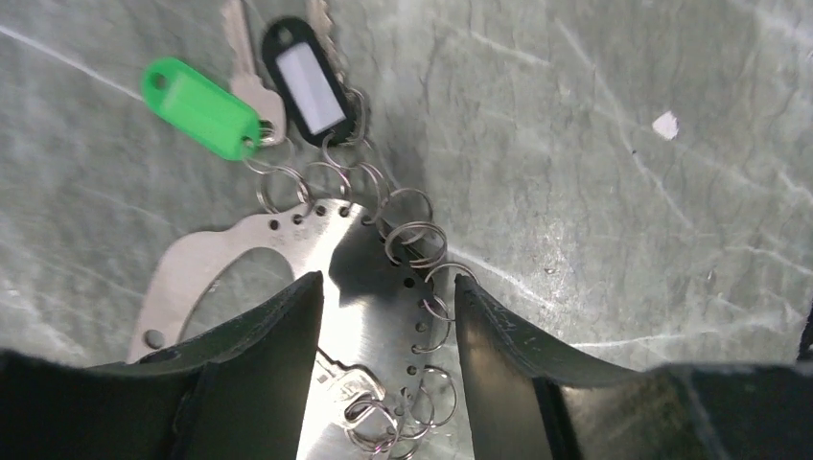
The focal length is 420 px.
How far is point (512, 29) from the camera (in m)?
0.148
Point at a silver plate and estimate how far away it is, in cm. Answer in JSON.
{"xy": [329, 244], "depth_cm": 16.1}
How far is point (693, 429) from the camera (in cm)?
3.2
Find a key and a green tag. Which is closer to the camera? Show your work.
Key: at (348, 383), depth ≈ 17.3 cm
Green tag: at (198, 107), depth ≈ 15.2 cm
Comparison: 15.2 < 17.3
Answer: green tag
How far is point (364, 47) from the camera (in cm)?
15.0
